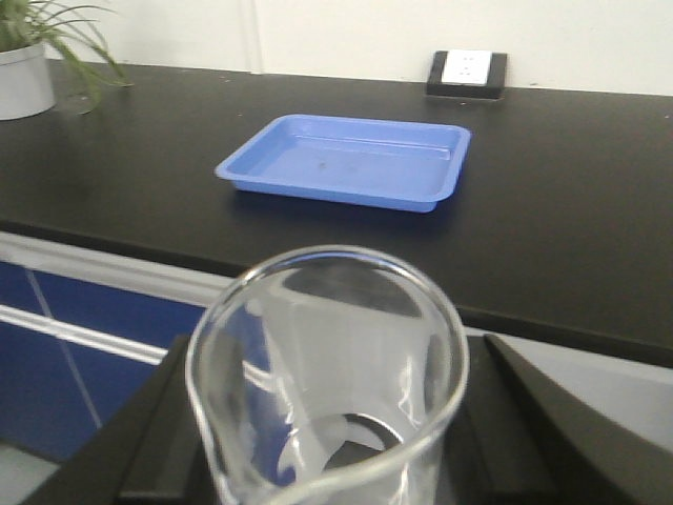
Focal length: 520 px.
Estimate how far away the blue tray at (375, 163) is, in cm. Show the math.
Real size ≈ 32.6 cm
Edge pixels: (234, 152), (458, 170)
Size in the image = √((458 − 234)² + (170 − 152)²) = 225 px
Depth = focal length × real size ÷ size in the image = 520 × 32.6 ÷ 225 = 75.3 cm
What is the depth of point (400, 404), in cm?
12.1
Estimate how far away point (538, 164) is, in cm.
76.4
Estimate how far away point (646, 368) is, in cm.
46.7
